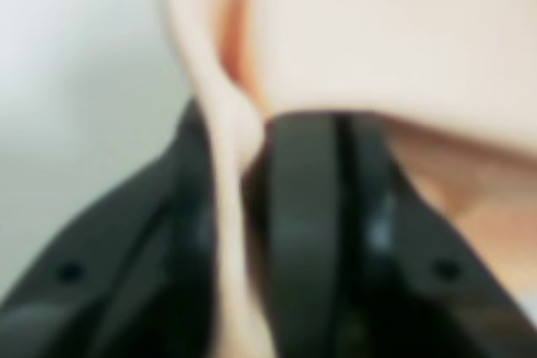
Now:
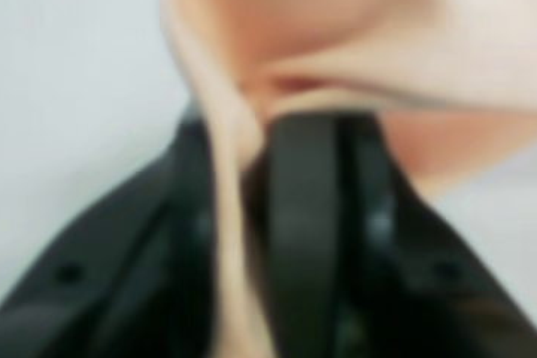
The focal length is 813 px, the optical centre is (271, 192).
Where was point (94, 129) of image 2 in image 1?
out of view
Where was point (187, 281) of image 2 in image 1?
on the gripper
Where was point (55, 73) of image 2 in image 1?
out of view
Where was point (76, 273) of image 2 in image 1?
on the gripper
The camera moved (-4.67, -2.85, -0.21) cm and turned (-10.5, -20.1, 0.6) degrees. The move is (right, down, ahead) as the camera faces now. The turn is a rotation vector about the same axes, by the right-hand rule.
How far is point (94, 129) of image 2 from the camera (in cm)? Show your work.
Same point in image 1: out of view, so can't triangulate
Depth by eye ≈ 34.1 cm
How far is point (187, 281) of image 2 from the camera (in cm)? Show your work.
Same point in image 1: it moves with the camera, so can't triangulate
Depth by eye ≈ 9.3 cm
